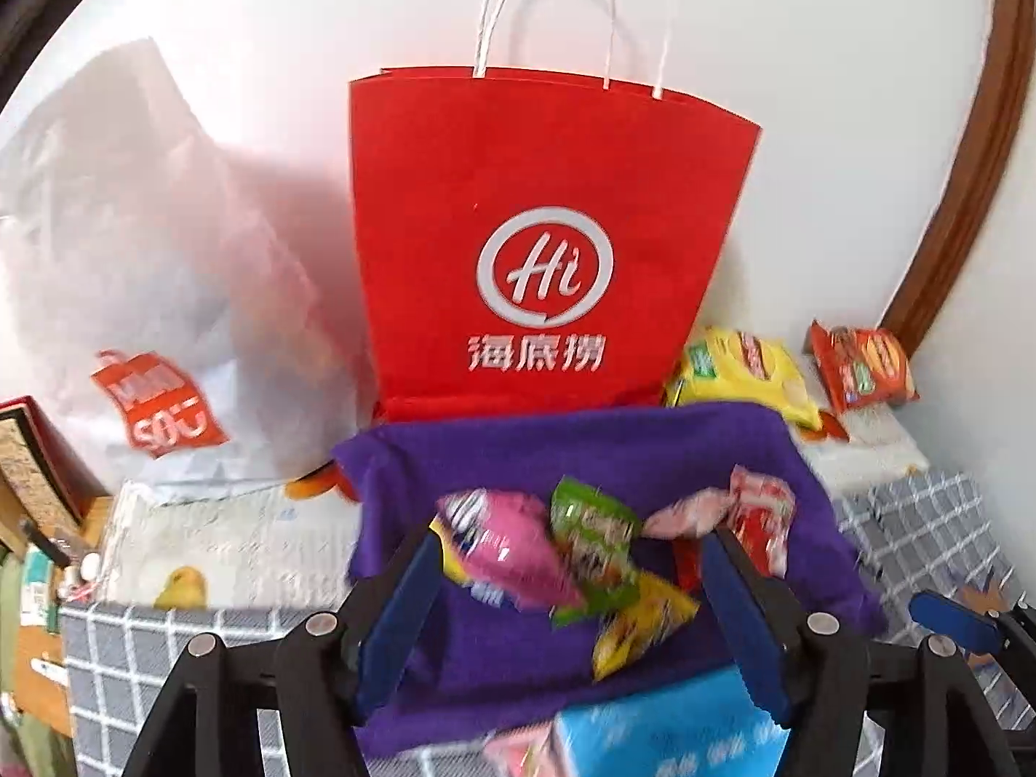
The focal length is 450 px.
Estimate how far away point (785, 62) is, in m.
0.269
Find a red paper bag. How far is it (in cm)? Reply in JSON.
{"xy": [543, 241], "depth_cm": 24.9}
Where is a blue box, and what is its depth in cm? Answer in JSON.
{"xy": [667, 764], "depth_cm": 16.4}
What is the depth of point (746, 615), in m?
0.081
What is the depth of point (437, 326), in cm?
27.7
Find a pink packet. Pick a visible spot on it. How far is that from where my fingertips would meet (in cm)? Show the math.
Where the fingertips would meet: at (570, 534), depth ≈ 13.1 cm
Pink packet: at (507, 554), depth ≈ 22.8 cm
Forward = object depth - fingertip depth = 22.8 - 13.1 = 9.7 cm
Right of the fingertips ≈ -3.3 cm
Down from the fingertips ≈ 3.7 cm
Total distance = sqrt(forward^2 + right^2 + down^2) = sqrt(9.7^2 + (-3.3)^2 + 3.7^2) = 10.9 cm
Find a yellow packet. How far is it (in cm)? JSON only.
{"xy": [638, 630], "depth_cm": 22.2}
